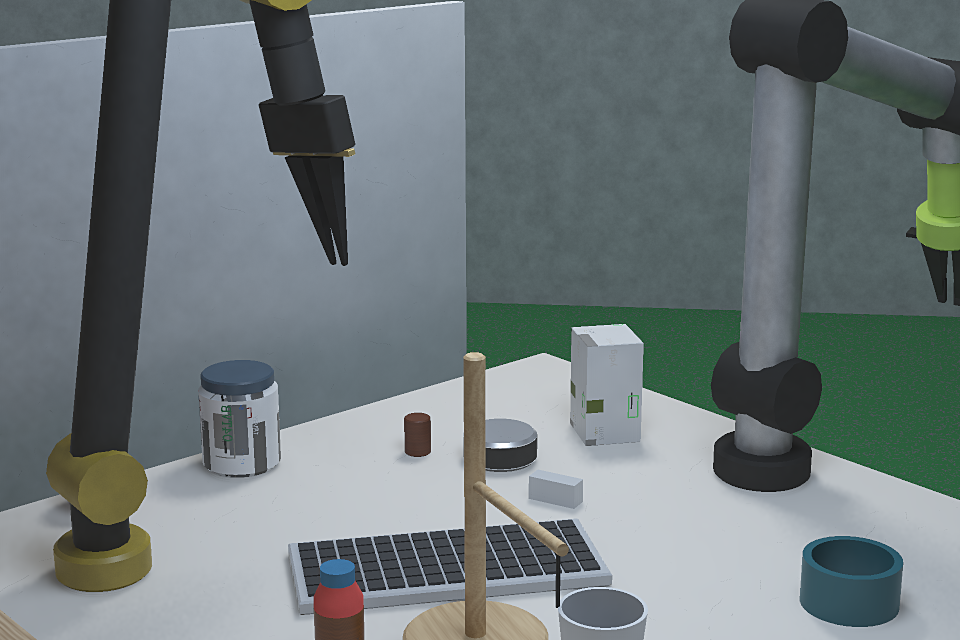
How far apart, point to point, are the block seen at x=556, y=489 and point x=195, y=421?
57 cm

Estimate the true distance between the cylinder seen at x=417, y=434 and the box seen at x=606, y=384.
23 cm

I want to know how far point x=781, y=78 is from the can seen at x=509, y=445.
50 cm

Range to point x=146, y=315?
198 cm

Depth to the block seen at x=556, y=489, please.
171 cm

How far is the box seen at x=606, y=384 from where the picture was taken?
186 cm

